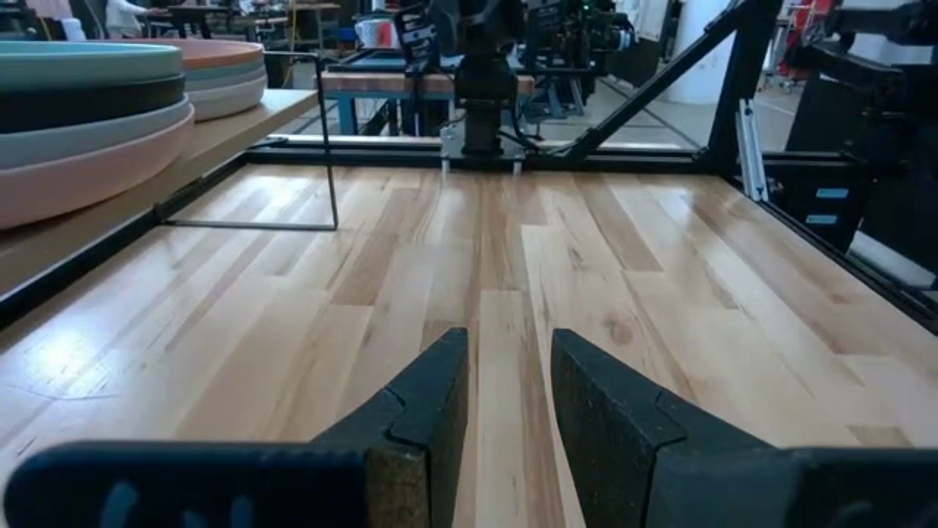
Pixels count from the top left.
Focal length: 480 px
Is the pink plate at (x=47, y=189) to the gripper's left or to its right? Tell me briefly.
I'm going with left.
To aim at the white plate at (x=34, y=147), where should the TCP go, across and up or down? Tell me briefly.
154mm left and 40mm up.
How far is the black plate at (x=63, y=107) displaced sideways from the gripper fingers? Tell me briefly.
Probably 149mm left.
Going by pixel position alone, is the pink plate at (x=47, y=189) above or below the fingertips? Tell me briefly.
The pink plate at (x=47, y=189) appears above the fingertips in the camera image.
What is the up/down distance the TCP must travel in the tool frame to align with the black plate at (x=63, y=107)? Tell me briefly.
Moving 52mm up aligns it.
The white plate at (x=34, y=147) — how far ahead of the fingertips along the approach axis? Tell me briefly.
I'd say 62mm.
